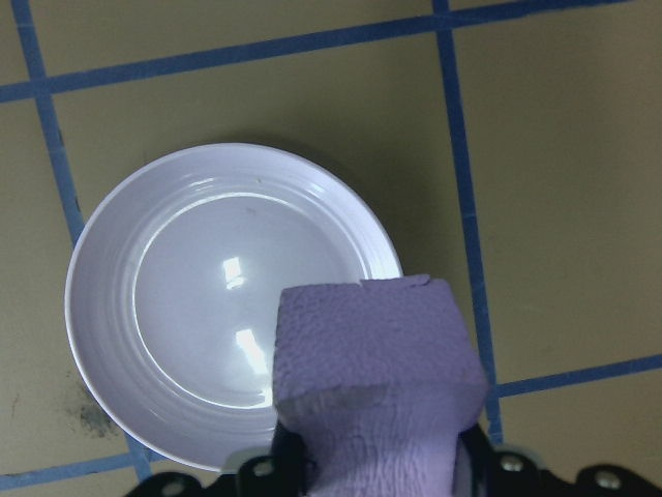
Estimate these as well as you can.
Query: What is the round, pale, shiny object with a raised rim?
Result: It is an empty plate.
Query: Need depth of the plate located at (187,300) from the camera. Round it.
Result: about 30 cm
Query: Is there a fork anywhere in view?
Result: No, there isn't one.
Query: Along the viewing direction, how far away is the block located at (374,386)? Round it.
Result: about 12 cm
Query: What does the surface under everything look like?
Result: It is a flat tan surface divided into large rectangles by dark blue lines.
